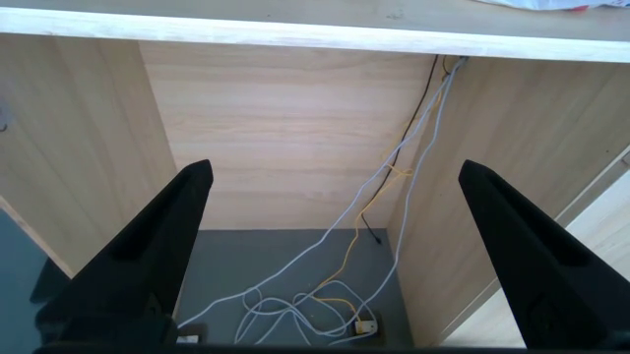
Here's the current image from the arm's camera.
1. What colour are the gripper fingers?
Black
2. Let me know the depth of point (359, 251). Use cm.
Roughly 119.4 centimeters.
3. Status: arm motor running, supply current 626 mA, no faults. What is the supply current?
626 mA
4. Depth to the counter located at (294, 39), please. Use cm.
Roughly 25.1 centimeters.
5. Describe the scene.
The view looks under a light surface into a space with pale wood-grain panels at the back and sides. White, yellow and black cables hang down from the upper right, and some lie in loose loops on the dark grey floor. Two black gripper fingers reach in from the left and right.
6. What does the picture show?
A black gripper faces a wood-panelled space under a surface, where several cables hang down and tangle on the grey floor.
